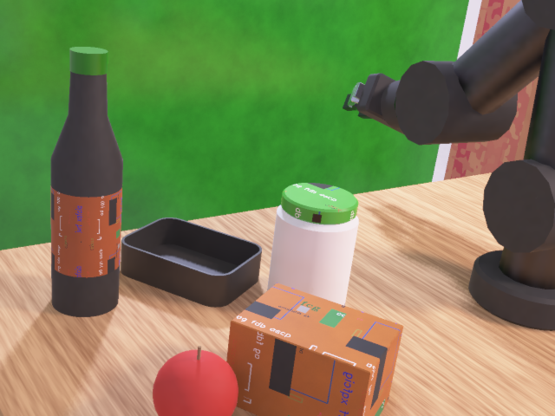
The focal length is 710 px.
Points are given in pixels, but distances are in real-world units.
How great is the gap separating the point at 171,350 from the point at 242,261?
171 mm

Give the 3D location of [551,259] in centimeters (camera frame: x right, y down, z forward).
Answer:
(26.9, 5.1, 69.4)

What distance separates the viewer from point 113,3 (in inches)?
41.32

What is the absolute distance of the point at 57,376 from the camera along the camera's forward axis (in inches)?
21.45

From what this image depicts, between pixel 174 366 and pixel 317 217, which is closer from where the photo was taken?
pixel 174 366

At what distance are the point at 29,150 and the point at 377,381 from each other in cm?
74.1

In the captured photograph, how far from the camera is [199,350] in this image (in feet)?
1.598

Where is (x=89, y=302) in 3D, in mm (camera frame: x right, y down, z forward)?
(-166, 84, 623)

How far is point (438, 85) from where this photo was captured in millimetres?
747

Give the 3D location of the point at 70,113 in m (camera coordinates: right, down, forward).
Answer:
(-0.169, -0.078, 0.577)

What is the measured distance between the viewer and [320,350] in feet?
1.605

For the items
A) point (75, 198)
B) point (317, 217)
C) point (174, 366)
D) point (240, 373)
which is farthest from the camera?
point (317, 217)

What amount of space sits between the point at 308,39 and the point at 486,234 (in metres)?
0.545

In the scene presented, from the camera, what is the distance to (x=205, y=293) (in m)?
0.665

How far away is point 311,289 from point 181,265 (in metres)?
0.126

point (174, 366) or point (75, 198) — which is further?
point (75, 198)

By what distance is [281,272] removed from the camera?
65.6 cm

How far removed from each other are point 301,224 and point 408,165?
3.246 feet

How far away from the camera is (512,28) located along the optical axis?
685mm

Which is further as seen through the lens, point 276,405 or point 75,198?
point 75,198

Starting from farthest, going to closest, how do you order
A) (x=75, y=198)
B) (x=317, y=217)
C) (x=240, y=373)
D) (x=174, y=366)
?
(x=317, y=217), (x=75, y=198), (x=240, y=373), (x=174, y=366)

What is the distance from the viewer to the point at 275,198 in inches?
54.30

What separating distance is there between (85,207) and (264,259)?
0.804 feet
